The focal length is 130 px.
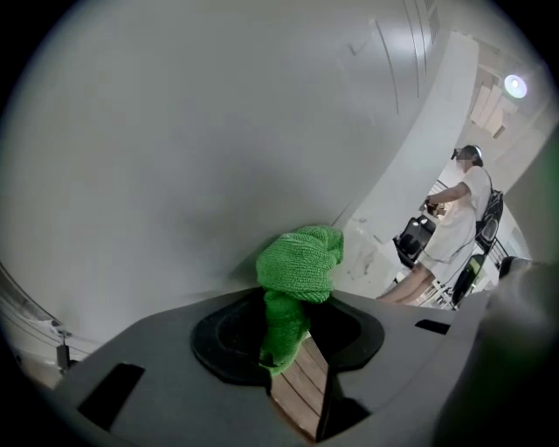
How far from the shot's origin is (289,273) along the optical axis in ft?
0.252

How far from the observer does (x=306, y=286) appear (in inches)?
2.90

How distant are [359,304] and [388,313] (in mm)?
17

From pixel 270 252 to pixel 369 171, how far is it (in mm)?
85

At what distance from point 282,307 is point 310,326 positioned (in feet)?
0.104

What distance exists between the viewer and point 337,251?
10.0cm

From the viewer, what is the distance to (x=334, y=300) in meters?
0.070

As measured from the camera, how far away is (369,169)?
2.89 inches

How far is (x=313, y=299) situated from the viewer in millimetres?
73

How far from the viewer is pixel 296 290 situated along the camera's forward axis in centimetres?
7.4

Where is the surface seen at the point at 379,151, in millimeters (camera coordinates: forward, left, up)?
(67, -62, 46)

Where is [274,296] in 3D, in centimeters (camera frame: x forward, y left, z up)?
(8.0, 0.4, -4.8)

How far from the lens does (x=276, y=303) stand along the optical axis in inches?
3.10

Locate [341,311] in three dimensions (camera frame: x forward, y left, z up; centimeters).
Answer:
(5.9, -3.2, -4.6)

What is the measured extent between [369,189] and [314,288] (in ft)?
0.265

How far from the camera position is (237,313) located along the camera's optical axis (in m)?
0.061
